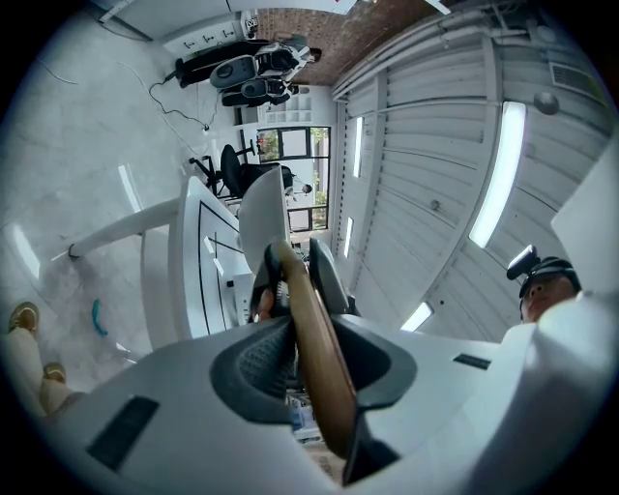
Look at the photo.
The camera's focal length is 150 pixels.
Work out whether the corrugated ceiling @ x=426, y=145 or the surface at x=337, y=235 is the more distant one. Tell me briefly.
The surface at x=337, y=235 is the more distant one.
Check whether the distance from the camera to the surface at x=218, y=316 is below 10 centimetres. Return a boolean.
false
What depth would a depth sensor at the camera report for the surface at x=410, y=256? Tell me briefly.
Maybe 213.2 centimetres.
Hey, which is nearer the camera, the surface at x=390, y=150 or the surface at x=232, y=289? Tell me briefly.
The surface at x=232, y=289.
Guess how far the surface at x=224, y=306 is from the lens. Tell me briefly.
Roughly 32.5 centimetres.
distance from camera to the surface at x=183, y=188? Tell me briefly.
It's about 23.2 centimetres away.
